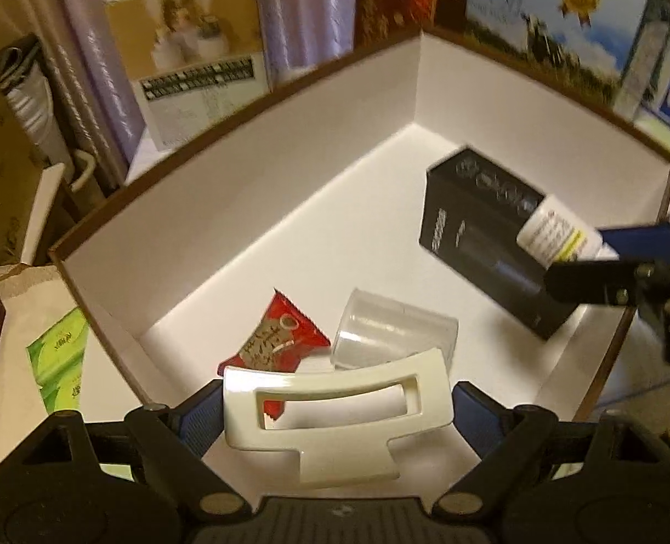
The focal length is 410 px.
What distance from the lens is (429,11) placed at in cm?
30.6

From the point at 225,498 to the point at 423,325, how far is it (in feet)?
0.678

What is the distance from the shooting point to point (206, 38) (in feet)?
0.991

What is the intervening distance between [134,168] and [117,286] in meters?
0.205

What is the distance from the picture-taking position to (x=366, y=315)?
0.816 feet

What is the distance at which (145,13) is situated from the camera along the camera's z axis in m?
0.267

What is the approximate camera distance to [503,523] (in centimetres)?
5.1

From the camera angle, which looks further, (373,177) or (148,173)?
(373,177)

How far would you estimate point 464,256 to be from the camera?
0.275 metres

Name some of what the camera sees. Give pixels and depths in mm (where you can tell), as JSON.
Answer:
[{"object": "clear plastic cup", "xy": [391, 332]}, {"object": "white plastic clip", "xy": [336, 406]}, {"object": "red snack packet", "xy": [276, 343], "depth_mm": 240}]

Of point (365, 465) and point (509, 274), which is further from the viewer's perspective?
point (509, 274)

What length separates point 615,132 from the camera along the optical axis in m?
0.241

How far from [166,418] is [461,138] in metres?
0.359

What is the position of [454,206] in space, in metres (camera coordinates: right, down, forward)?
(0.076, -0.043, 0.253)

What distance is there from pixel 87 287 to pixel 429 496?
237mm

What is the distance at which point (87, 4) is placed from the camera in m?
0.871

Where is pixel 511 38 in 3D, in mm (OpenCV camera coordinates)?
(206, -279, 393)
